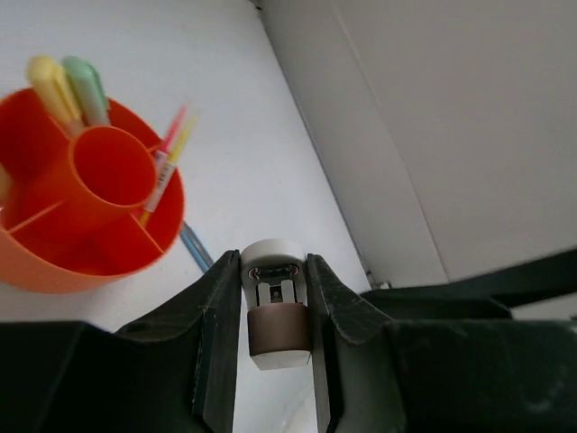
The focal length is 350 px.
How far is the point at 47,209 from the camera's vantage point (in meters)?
0.223

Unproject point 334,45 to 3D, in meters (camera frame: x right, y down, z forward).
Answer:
(0.097, -0.390, 0.779)

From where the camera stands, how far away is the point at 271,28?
32.85 inches

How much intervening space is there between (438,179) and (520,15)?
1.041ft

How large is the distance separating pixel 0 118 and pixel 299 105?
677mm

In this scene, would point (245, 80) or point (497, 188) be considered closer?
point (245, 80)

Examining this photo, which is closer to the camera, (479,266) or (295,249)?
(295,249)

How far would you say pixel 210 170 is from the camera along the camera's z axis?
492 mm

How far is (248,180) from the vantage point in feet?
1.811

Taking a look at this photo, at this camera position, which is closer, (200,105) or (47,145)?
(47,145)

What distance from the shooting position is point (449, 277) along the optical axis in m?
0.783

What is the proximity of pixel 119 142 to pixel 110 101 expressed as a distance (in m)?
0.049

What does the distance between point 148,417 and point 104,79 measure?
452 mm

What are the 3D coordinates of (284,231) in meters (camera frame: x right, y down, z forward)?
(-0.011, 0.016, 0.587)

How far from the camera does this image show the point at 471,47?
0.659 meters

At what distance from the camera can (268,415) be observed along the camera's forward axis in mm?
433

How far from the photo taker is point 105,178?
28.2 centimetres

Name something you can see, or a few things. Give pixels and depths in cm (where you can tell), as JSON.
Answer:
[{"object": "pink-white eraser", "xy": [279, 315]}, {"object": "red-yellow pen", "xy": [171, 149], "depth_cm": 30.9}, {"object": "yellow marker", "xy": [50, 76], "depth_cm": 22.3}, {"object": "pale green marker", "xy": [86, 86], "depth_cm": 24.1}, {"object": "grey-blue pen", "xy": [194, 252], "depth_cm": 42.2}]
